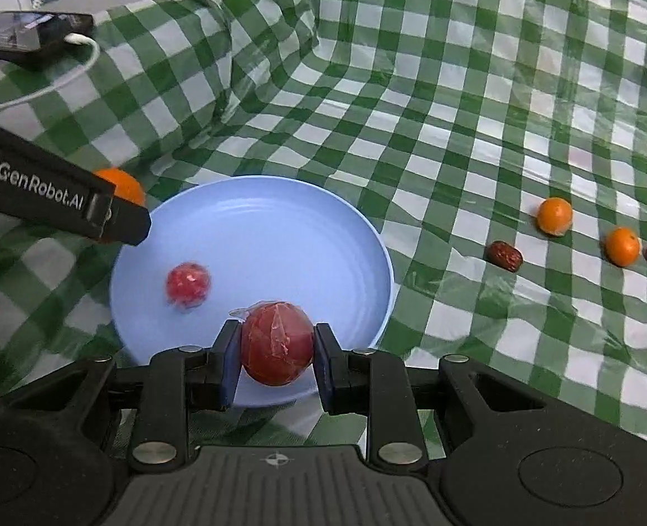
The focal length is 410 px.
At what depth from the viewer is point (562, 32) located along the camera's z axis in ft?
1.32

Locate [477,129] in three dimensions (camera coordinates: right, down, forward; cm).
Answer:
(18.6, -15.5, 45.6)

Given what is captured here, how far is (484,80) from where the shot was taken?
0.46 m

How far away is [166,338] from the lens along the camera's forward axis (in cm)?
26.7

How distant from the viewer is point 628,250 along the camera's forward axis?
0.32m

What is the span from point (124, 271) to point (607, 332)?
38.6cm

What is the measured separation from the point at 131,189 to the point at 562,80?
19.93 inches

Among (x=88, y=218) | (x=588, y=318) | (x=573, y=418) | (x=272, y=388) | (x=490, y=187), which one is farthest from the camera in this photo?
(x=490, y=187)

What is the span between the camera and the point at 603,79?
407 millimetres

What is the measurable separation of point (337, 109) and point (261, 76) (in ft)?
0.32

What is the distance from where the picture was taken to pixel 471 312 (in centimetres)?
30.1

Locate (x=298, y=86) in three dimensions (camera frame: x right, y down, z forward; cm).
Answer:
(-2.8, -22.2, 49.4)

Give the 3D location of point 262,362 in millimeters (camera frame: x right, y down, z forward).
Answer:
(-18, 31, 126)

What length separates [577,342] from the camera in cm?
28.3

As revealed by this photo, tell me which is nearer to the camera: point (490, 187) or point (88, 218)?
point (88, 218)

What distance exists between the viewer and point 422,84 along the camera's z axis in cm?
48.8

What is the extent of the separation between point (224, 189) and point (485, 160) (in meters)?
0.27

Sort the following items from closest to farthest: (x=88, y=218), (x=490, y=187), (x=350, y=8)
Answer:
(x=88, y=218)
(x=490, y=187)
(x=350, y=8)

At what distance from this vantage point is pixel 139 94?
0.31 meters

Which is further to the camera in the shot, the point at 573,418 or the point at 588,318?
the point at 588,318

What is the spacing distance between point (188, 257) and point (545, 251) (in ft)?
1.02

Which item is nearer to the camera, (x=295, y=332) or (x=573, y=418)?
(x=573, y=418)

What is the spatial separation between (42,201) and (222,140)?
0.34 m
